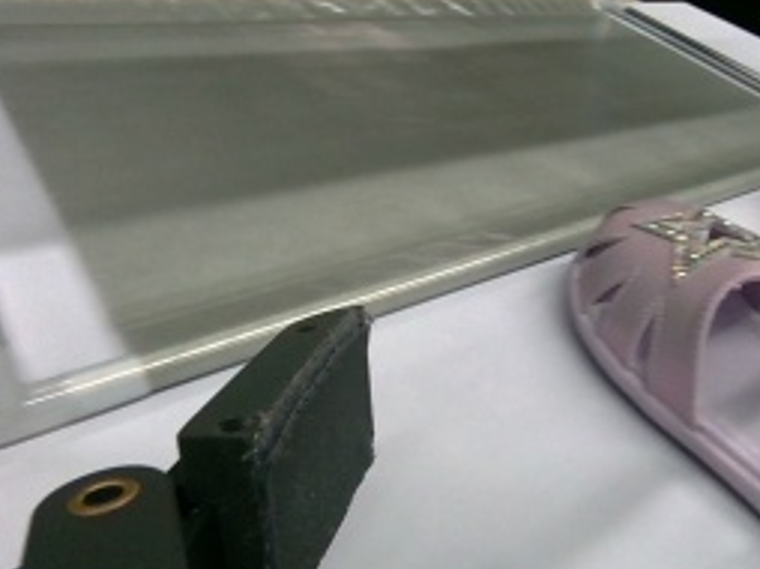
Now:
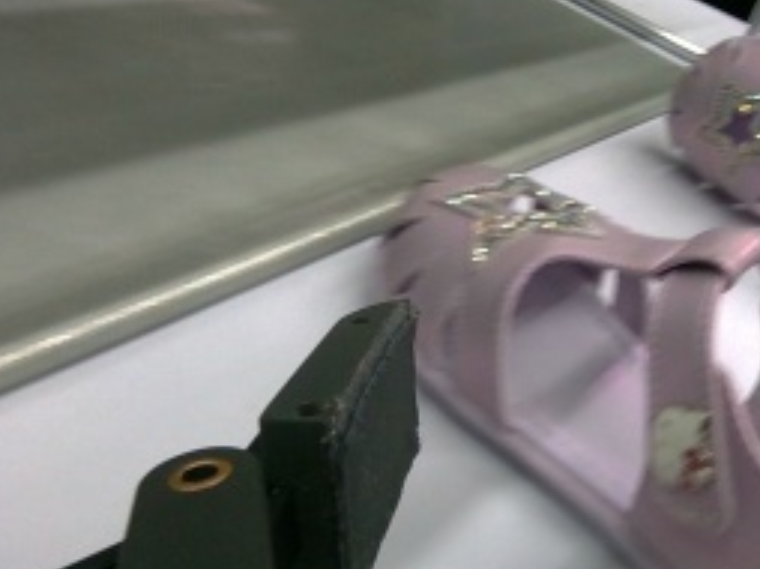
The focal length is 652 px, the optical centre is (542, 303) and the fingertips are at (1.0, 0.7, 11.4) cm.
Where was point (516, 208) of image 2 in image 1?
[704, 236]
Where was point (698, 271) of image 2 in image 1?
out of view
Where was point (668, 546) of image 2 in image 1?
out of view
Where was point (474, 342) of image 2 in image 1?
[671, 347]
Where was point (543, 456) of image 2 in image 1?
[727, 454]
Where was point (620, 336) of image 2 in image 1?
out of view
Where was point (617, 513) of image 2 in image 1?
out of view
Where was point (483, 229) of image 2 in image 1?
[682, 250]
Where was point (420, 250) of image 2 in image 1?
[622, 265]
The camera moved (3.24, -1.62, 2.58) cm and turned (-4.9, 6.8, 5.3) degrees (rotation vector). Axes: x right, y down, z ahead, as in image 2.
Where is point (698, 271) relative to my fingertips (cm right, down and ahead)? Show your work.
Same point in image 1: out of view, so can't triangulate
Estimated depth ≈ 13.5 cm
Right of the camera = (x - centre x) * depth / focal length = (698 - 542) * 13.5 / 652 = 3.2 cm
Down from the camera = (y - centre y) * depth / focal length = (271 - 303) * 13.5 / 652 = -0.7 cm
Offset = (right, down, depth) - fingertips = (3.2, -0.7, 13.5) - (1.0, 0.7, 11.4) = (2.2, -1.4, 2.1) cm
Would closing now pinch that exact spot? no
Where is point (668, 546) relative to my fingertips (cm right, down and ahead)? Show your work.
Same point in image 1: out of view, so can't triangulate
Estimated depth ≈ 14.7 cm
Right of the camera = (x - centre x) * depth / focal length = (668 - 542) * 14.7 / 652 = 2.8 cm
Down from the camera = (y - centre y) * depth / focal length = (546 - 303) * 14.7 / 652 = 5.5 cm
Offset = (right, down, depth) - fingertips = (2.8, 5.5, 14.7) - (1.0, 0.7, 11.4) = (1.8, 4.8, 3.3) cm
Would closing now pinch that exact spot? no
